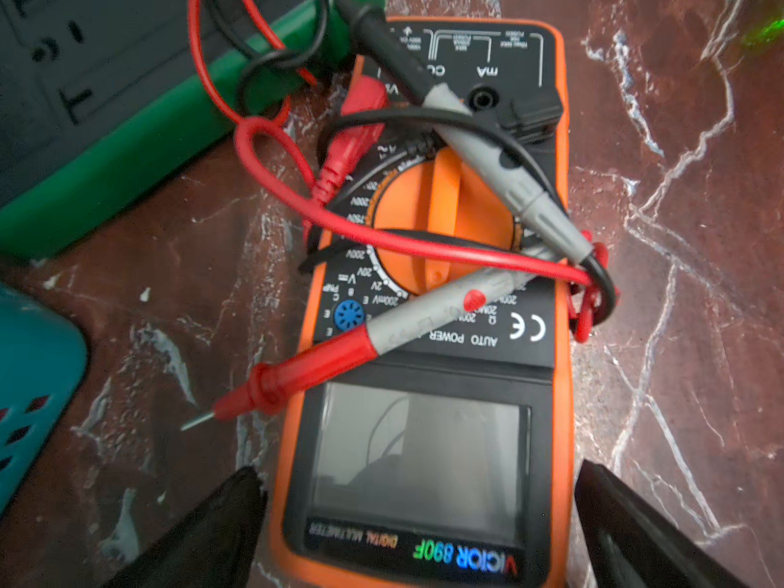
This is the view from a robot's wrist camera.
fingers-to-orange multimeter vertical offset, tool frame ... up: 1.0 cm
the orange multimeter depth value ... 8.8 cm
